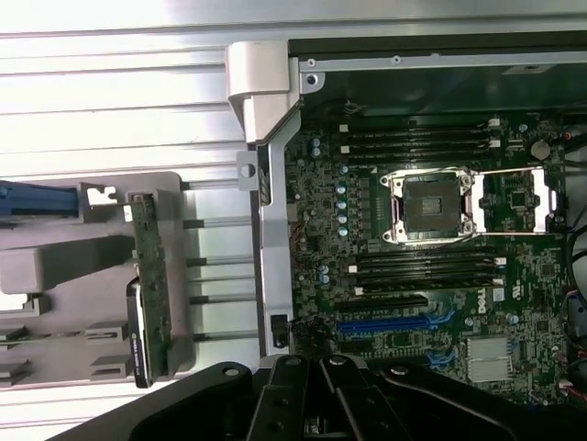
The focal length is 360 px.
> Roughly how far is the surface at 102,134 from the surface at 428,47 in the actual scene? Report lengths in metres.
0.318 metres
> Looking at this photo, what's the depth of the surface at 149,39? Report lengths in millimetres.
366 millimetres
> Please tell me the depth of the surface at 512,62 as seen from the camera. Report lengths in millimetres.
209 millimetres
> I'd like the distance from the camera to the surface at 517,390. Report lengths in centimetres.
37.1 centimetres
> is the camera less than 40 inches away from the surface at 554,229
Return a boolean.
true
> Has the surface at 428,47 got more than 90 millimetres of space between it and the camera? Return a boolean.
true
